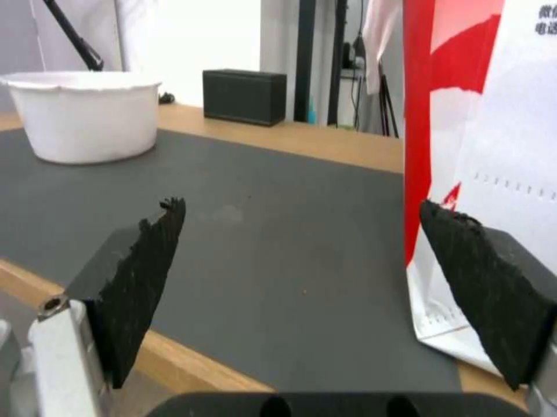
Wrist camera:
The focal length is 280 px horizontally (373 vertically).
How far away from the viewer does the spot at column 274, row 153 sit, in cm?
about 58.2 centimeters
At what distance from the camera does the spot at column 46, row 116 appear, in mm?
about 423 millimeters
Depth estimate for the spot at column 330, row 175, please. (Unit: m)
about 0.506 meters
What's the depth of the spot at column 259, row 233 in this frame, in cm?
about 34.6 centimeters
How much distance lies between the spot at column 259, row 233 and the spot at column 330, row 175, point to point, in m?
about 0.210 meters
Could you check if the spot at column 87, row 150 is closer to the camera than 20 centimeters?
no
